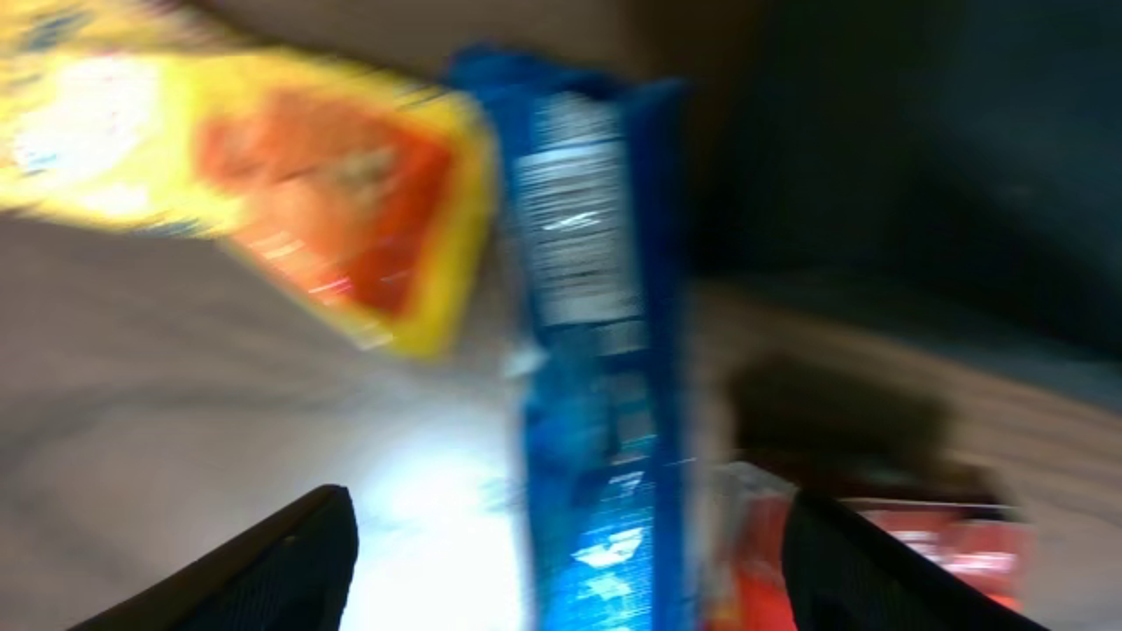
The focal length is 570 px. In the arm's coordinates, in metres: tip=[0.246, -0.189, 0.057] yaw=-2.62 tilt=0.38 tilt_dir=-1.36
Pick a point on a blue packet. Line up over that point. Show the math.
Blue packet: pixel (586, 128)
Going straight down, the gripper lands at: (541, 444)
Offset right in the image ≈ 0.008 m
Offset up in the image ≈ 0.070 m
Image right, in the arm's axes = (cos(yaw), sin(yaw)) = (cos(-2.62), sin(-2.62)) = (-0.867, -0.498)
Image up, in the arm's axes = (-sin(yaw), cos(yaw)) = (0.498, -0.867)
Move = offset right · image right + offset up · image up = 0.008 · (-0.867, -0.498) + 0.070 · (0.498, -0.867) = (0.028, -0.065) m
Goal = tip + move = (0.246, -0.189) + (0.028, -0.065) = (0.274, -0.254) m
Distance to move = √(0.028² + (-0.065)²) = 0.071 m
Lined up to begin with (within 0.02 m)? 0.071 ≥ 0.02, so no
